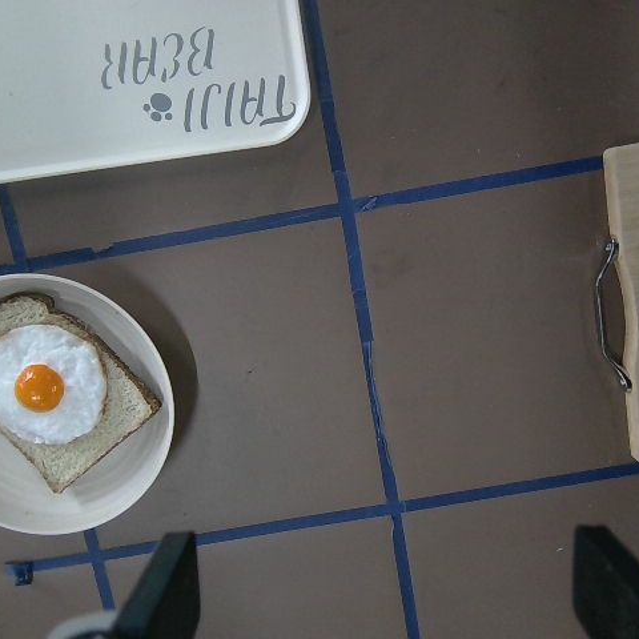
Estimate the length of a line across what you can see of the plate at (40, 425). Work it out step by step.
True span ≈ 20.0 cm
Edges: (40, 274), (40, 533)
Span in the image = 533 - 274 = 259 px
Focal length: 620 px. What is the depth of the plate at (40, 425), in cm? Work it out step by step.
Depth = focal length × true span / span in the image = 620 × 20.0 / 259 = 47.9 cm
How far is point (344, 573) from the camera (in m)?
0.502
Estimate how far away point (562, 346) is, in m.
0.470
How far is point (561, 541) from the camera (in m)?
0.497
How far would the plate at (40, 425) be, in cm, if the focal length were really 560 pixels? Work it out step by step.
Depth = focal length × true span / span in the image = 560 × 20.0 / 259 = 43.2 cm
